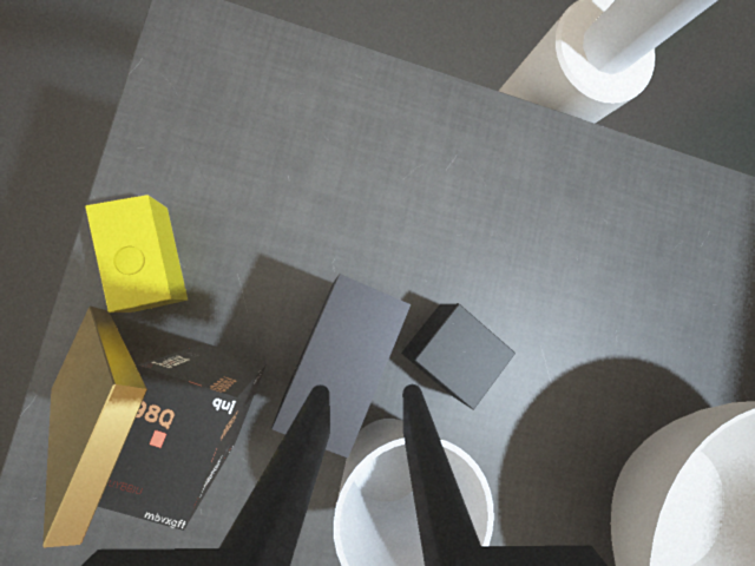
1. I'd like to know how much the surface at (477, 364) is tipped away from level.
0 degrees
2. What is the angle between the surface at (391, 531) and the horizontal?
80 degrees
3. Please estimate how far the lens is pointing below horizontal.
80 degrees
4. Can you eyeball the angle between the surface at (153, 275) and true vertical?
90 degrees
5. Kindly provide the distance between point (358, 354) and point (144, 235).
150 mm
